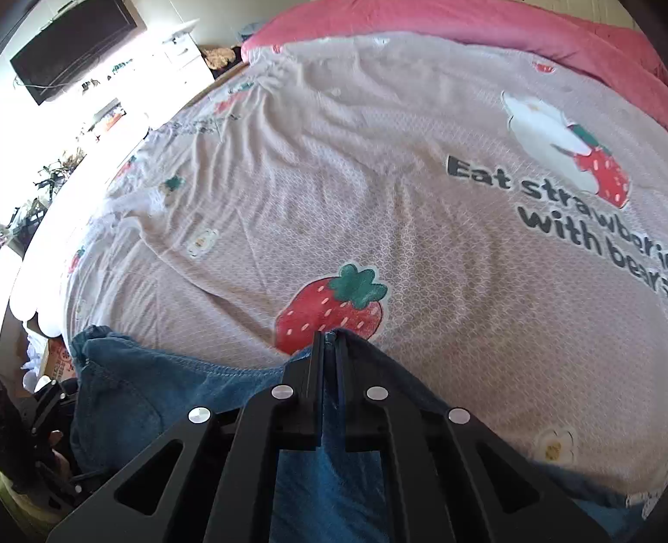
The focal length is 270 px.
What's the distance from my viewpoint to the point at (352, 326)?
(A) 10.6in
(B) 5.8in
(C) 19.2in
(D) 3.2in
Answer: B
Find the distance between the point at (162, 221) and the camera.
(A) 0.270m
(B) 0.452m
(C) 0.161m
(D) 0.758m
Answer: A
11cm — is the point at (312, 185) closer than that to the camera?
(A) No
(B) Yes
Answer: A
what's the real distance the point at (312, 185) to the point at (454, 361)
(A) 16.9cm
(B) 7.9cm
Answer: A
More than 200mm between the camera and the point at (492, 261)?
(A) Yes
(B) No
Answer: B
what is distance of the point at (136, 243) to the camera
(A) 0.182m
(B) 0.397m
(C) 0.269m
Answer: C
